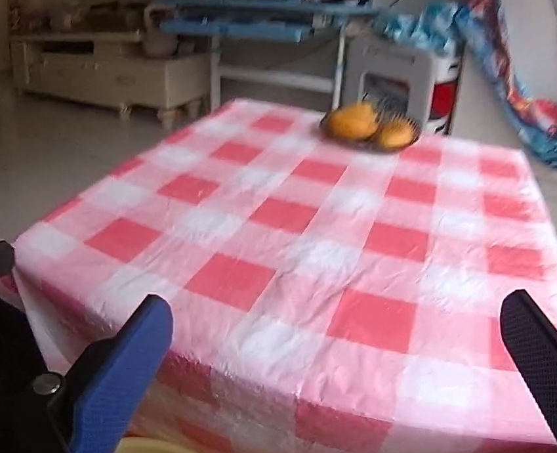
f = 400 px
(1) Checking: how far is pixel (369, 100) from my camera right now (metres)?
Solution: approximately 1.428 metres
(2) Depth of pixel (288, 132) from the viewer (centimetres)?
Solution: approximately 57.5 centimetres
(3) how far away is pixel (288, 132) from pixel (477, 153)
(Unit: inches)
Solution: approximately 11.2 inches
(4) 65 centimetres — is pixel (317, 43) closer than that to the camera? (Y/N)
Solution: N
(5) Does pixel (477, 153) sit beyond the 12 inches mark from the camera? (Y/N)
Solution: Y
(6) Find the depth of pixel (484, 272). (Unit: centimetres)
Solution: approximately 31.7 centimetres
